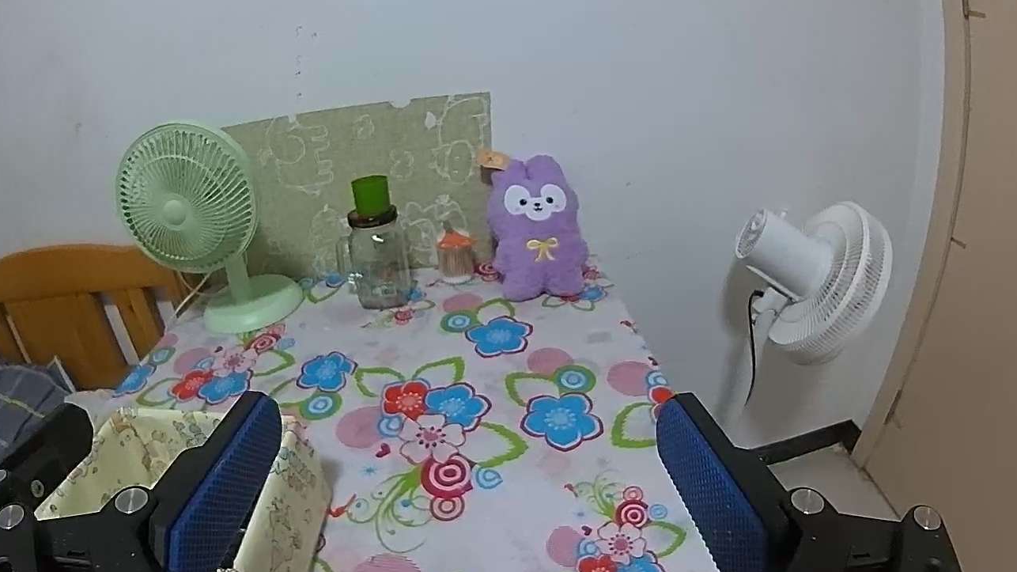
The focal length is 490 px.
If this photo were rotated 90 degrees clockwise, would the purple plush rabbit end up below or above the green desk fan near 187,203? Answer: below
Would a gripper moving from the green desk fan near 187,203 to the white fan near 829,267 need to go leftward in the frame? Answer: no
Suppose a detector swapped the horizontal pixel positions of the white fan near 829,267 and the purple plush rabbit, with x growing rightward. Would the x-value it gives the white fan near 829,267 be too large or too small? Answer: too small
